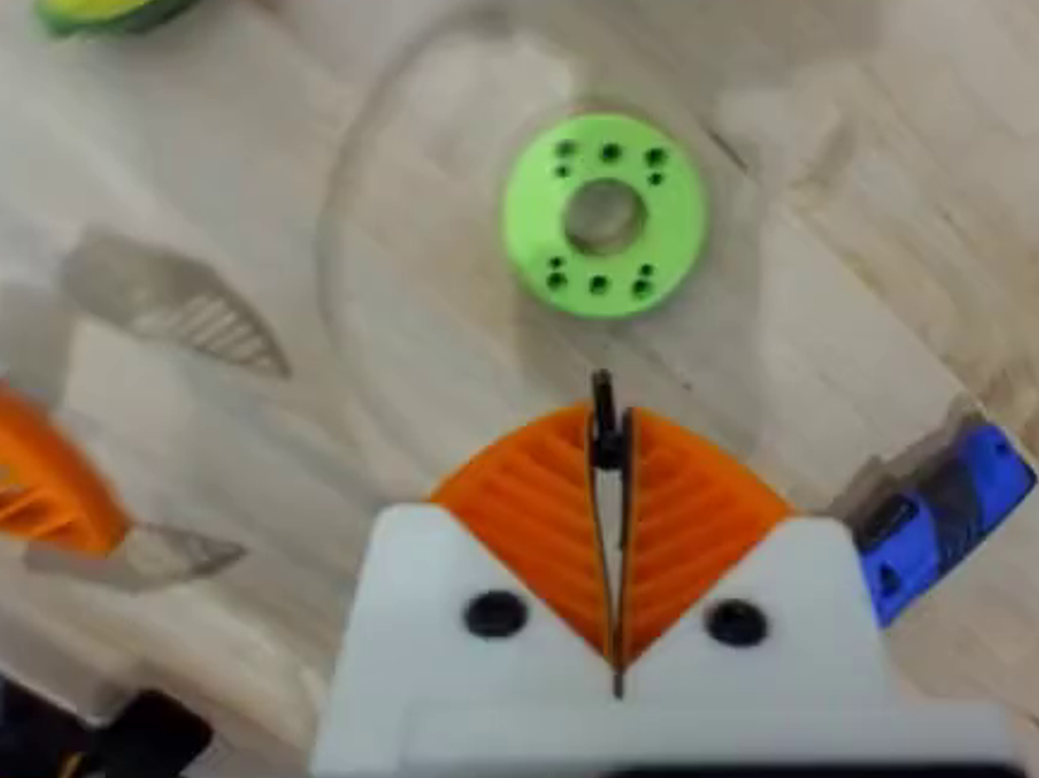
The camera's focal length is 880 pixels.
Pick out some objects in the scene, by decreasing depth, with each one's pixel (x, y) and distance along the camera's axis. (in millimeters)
- blue tool: [922, 532]; 427 mm
- green plastic ring: [638, 276]; 388 mm

